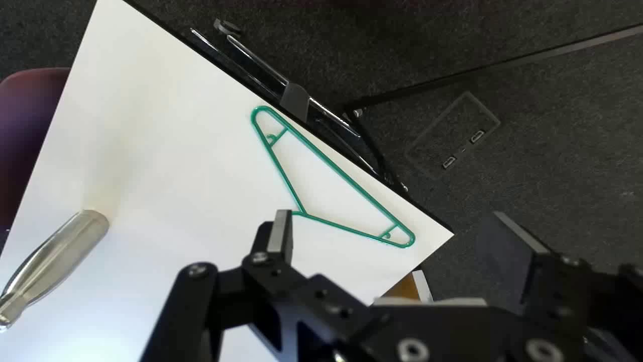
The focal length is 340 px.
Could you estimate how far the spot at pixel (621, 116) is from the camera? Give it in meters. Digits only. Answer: 1.338
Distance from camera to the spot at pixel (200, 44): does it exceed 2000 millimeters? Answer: no
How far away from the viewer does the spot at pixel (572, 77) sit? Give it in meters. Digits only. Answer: 1.270
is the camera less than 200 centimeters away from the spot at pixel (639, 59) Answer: yes
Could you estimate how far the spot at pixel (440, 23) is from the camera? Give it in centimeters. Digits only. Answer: 119.5
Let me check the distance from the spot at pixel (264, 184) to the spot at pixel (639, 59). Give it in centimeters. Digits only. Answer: 145.6
